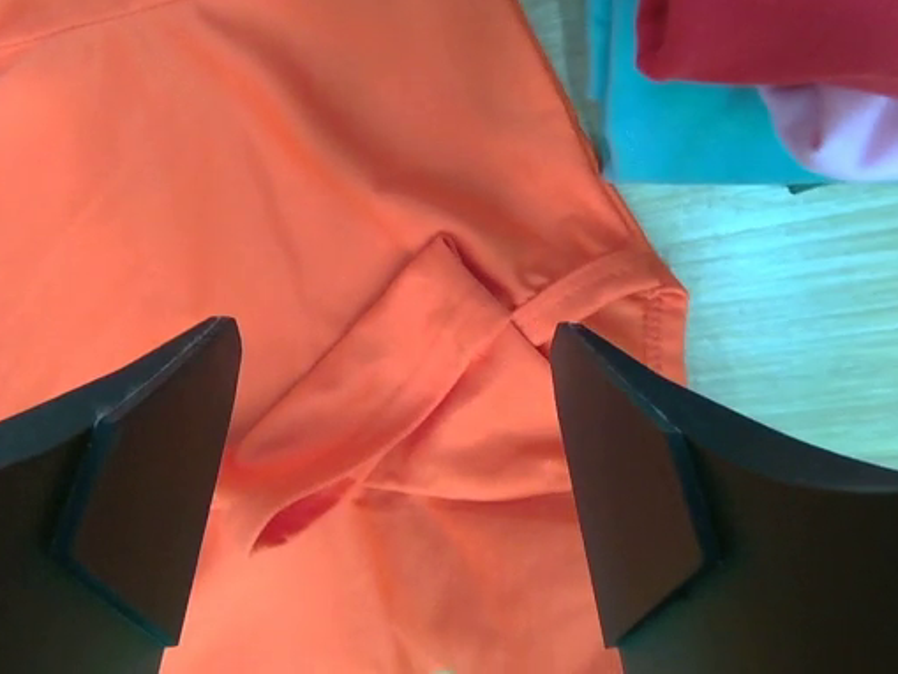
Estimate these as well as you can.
the orange cloth located at (249, 87) left-right relation to gripper ... left
estimated depth of the orange cloth located at (249, 87) ... 23.5 centimetres
